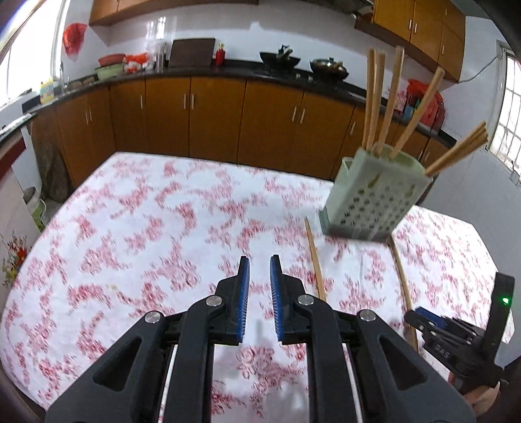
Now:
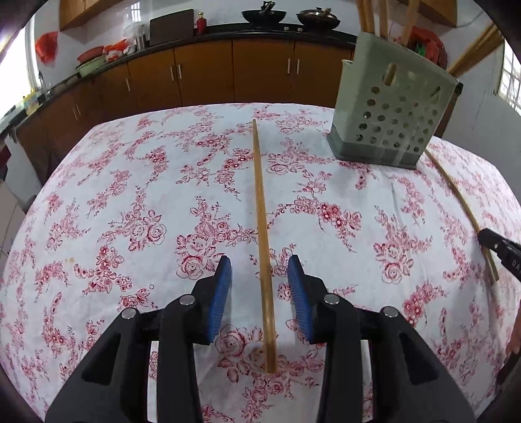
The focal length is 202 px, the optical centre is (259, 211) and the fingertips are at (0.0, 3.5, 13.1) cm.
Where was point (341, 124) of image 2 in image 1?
[331, 210]
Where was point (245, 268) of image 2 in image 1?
[256, 310]
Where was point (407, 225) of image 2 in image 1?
[367, 289]
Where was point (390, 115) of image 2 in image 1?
[369, 207]
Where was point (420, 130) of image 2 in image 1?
[393, 216]
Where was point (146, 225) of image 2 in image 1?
[184, 272]
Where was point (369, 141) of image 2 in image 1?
[350, 224]
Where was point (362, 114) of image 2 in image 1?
[348, 206]
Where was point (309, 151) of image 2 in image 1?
[304, 226]
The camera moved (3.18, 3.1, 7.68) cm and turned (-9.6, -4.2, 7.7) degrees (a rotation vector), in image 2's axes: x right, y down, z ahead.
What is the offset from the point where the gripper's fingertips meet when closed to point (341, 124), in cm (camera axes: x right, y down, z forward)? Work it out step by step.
Match in image 1: (331, 210)
Lens distortion: too large to triangulate
Estimated depth ≈ 18.9 cm
Right of the camera ≈ 8.8 cm
Down from the camera ≈ -9.4 cm
Offset = (right, down, depth) - fingertips = (8.8, -9.4, 18.9) - (0.0, 3.5, 13.1) = (8.8, -12.9, 5.8) cm
Between the fingers? no
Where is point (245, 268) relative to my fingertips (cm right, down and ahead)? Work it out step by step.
Match in image 1: (256, 310)
Lens distortion: small
Without the rotation = (256, 310) rotated by (9.6, 4.2, -7.7) degrees = (281, 270)
Shift in x = 281 - 245 = 36 px
Pixels from centre = 281 - 259 = 22 px
Depth = (focal length · move right - pixels from centre · move ahead) / shift = (202 · 3.18 - 22 · 7.68) / 36 = (642.36 - 168.96) / 36 = 473.4 / 36 = 13.1 cm
Right of the camera = (x - centre x) · depth / focal length = (245 - 259) · 13.1 / 202 = -0.9 cm
Down from the camera = (y - centre y) · depth / focal length = (268 - 211) · 13.1 / 202 = 3.7 cm
Offset = (right, down, depth) - fingertips = (-0.9, 3.7, 13.1) - (0.0, 3.5, 13.1) = (-0.9, 0.2, 0.0) cm
Between the fingers? yes
